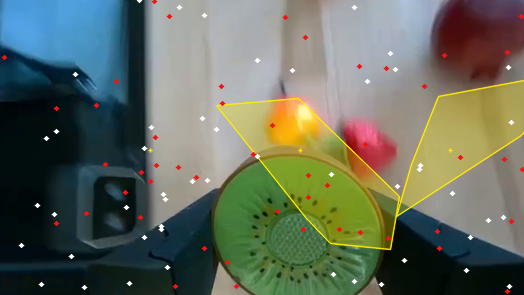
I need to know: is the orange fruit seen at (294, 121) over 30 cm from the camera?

No

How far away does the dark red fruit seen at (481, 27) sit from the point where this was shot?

13.2 cm

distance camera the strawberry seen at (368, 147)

15.0 cm

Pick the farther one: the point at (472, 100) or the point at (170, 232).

The point at (472, 100)

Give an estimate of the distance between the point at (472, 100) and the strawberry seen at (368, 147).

7.2 cm

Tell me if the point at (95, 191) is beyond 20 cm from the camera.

No

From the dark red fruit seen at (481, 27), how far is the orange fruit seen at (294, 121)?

9.9 cm

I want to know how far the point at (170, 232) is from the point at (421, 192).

14.8 cm

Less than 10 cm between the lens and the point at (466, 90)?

No

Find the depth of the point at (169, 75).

21.9 cm

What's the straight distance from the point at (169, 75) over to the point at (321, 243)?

18.2 cm

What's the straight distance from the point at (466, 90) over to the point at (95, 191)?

22.4 cm

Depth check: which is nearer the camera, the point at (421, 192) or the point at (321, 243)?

The point at (321, 243)

